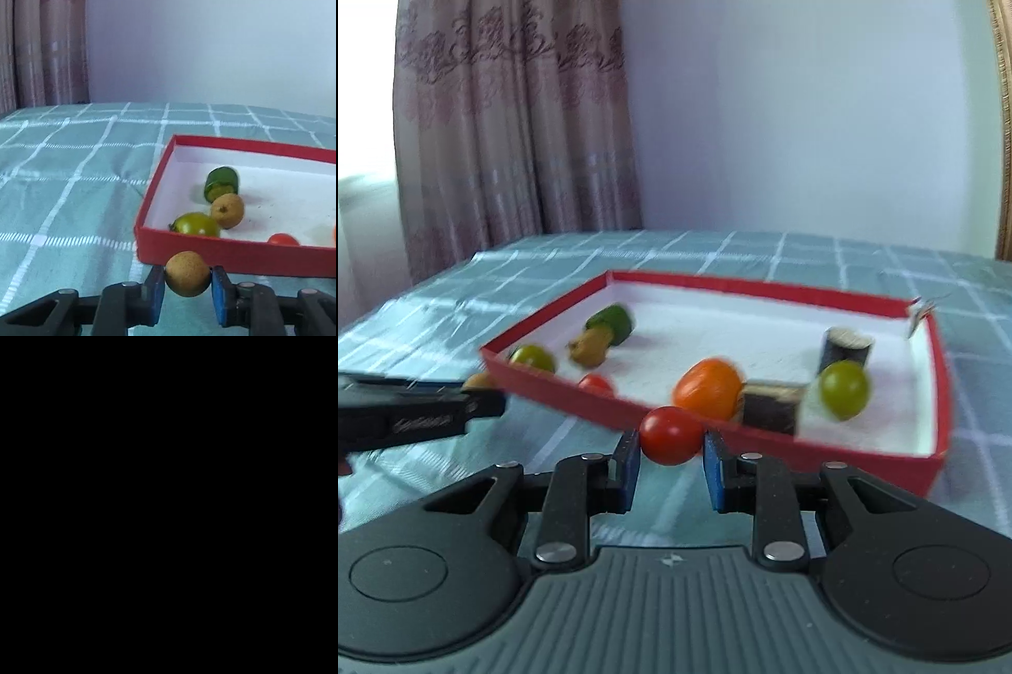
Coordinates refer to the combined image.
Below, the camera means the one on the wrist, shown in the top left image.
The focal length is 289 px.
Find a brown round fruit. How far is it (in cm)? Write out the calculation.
Location: (188, 274)
Opposite edges: (173, 256), (202, 293)
Size in the image = √((202 − 173)² + (293 − 256)²) = 47 px
Actual size ≈ 2.4 cm
Depth = focal length × actual size / size in the image = 289 × 2.4 / 47 = 14.8 cm
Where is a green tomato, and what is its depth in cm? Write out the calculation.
Location: (196, 224)
Opposite edges: (173, 221), (218, 225)
Size in the image = √((218 − 173)² + (225 − 221)²) = 45 px
Actual size ≈ 3.3 cm
Depth = focal length × actual size / size in the image = 289 × 3.3 / 45 = 21.2 cm
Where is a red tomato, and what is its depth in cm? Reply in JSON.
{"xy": [283, 239], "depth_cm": 20.0}
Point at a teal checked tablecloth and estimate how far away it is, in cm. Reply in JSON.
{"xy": [24, 197], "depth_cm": 27.0}
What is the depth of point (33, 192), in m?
0.278
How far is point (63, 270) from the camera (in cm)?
19.3
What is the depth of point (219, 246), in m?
0.188
